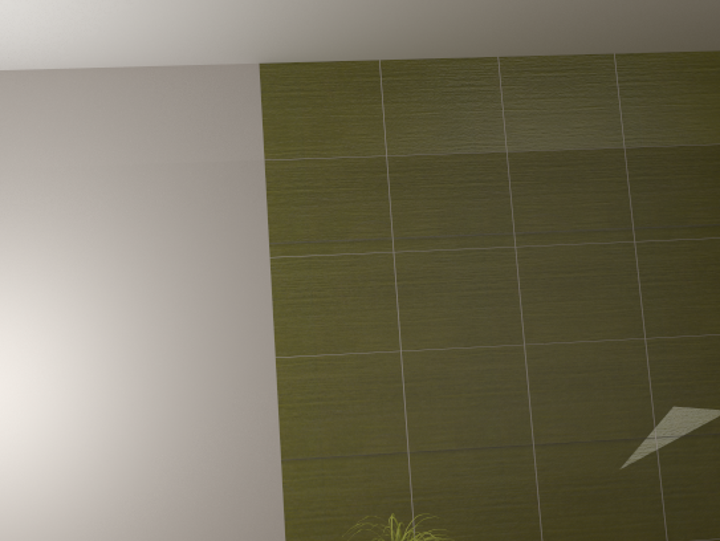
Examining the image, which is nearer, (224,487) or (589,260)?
(224,487)

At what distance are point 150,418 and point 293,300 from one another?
29.6 inches

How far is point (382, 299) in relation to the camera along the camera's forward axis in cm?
489

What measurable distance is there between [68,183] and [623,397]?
2469 millimetres

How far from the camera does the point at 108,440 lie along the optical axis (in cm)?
465

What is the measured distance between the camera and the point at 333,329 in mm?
4841

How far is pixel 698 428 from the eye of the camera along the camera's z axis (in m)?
4.99

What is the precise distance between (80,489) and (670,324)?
2.53 m

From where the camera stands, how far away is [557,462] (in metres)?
4.88

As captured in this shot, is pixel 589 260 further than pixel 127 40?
Yes

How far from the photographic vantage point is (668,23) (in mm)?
4867

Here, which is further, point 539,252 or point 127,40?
point 539,252

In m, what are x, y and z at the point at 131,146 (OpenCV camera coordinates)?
(-0.95, -0.52, 4.85)

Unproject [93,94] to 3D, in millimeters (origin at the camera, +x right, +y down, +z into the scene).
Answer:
(-1114, -735, 4859)

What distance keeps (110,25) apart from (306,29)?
2.51 ft

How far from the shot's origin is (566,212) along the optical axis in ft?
16.6

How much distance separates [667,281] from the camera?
507 cm

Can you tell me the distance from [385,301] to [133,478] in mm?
1246

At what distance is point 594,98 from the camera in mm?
5159

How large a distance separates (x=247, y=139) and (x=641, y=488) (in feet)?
7.14

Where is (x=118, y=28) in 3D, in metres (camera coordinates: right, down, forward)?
(-0.93, -0.93, 4.46)
